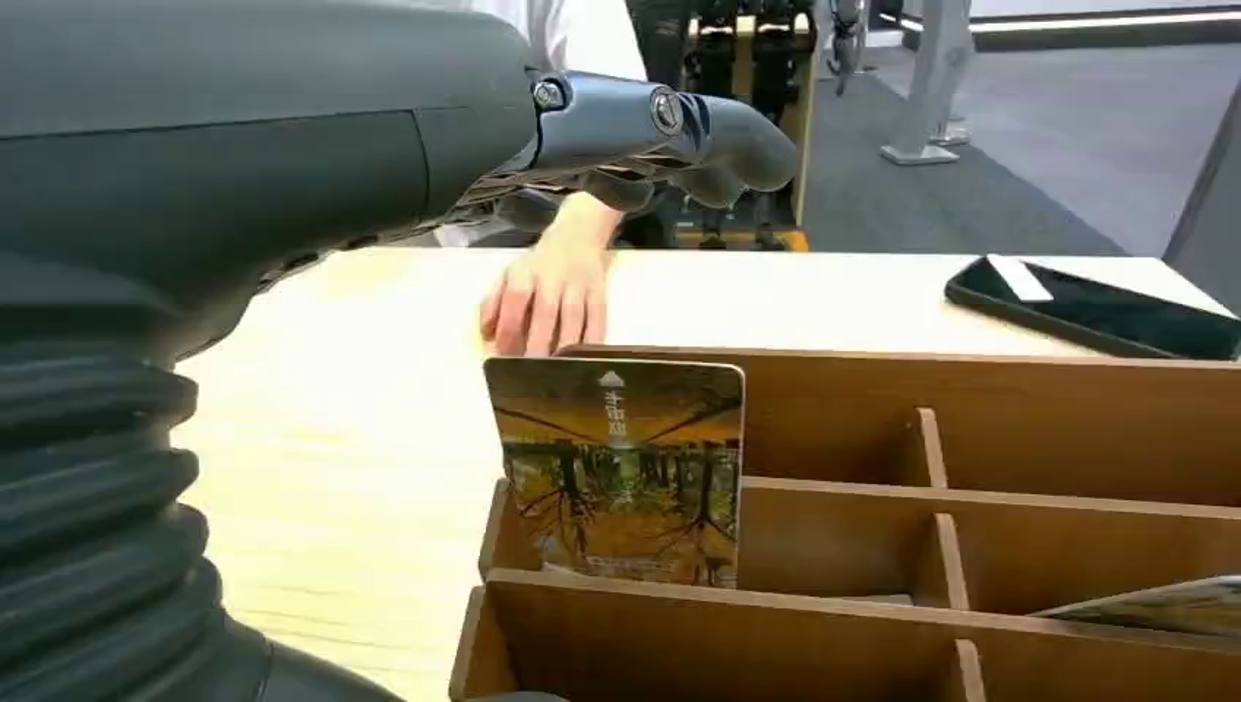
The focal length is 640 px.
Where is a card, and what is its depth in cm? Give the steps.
Position in the image: (616, 470)
Edges: (503, 464), (741, 476)
Apparent span = sqrt((741 - 503)^2 + (476 - 464)^2) = 238 px
Actual span ≈ 5.1 cm
Depth = focal length * actual span / apparent span = 640 * 5.1 / 238 = 13.7 cm
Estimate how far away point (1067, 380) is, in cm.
14.0
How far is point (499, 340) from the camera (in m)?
0.433
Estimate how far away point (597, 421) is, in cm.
12.7
